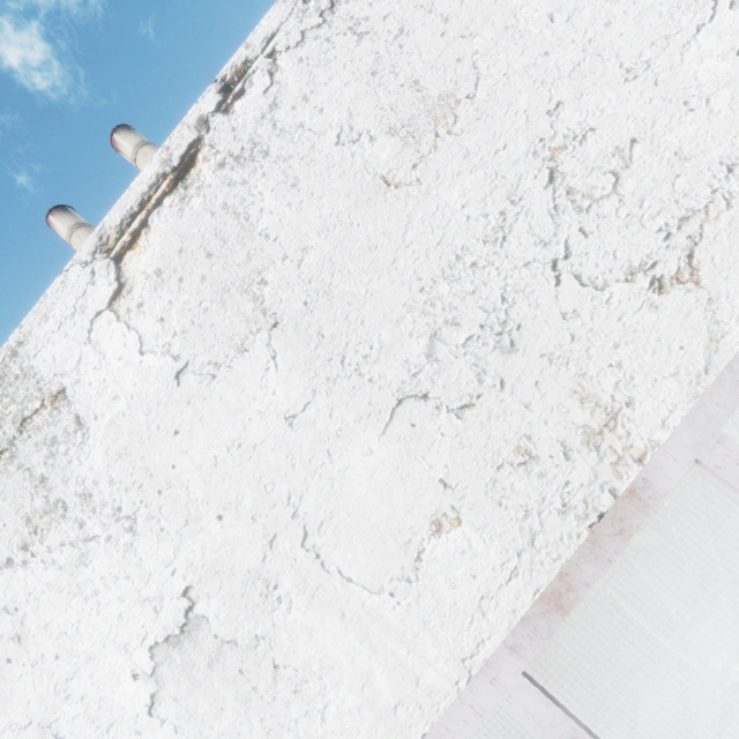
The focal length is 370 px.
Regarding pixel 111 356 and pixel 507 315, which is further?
pixel 111 356

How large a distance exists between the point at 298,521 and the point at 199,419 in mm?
689

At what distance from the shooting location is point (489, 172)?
5.72 ft

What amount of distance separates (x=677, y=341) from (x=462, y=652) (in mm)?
1612

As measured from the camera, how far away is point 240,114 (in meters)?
1.94

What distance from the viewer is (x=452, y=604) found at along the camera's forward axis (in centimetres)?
159

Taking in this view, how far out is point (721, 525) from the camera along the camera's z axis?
253 inches

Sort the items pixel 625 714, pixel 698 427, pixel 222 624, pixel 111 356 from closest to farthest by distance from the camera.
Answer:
pixel 698 427, pixel 222 624, pixel 111 356, pixel 625 714

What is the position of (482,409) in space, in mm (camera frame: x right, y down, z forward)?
(503, 178, 1649)

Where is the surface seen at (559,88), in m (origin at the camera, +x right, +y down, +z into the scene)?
(0.89, -1.32, 1.74)

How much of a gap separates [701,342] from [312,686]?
7.37 feet

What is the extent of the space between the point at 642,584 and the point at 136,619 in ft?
31.7

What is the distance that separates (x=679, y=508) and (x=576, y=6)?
8844 millimetres

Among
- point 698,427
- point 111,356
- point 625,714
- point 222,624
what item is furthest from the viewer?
point 625,714

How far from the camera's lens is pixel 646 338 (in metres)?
1.59

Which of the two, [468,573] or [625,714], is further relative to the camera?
[625,714]

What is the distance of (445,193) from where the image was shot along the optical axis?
1.76 meters

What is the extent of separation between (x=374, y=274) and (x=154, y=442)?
1365mm

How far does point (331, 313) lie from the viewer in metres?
1.78

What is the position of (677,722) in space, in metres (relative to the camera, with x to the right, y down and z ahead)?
(4.64, 5.31, 5.57)

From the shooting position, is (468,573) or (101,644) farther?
(101,644)

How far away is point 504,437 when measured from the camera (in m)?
1.63

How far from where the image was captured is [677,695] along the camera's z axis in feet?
19.0
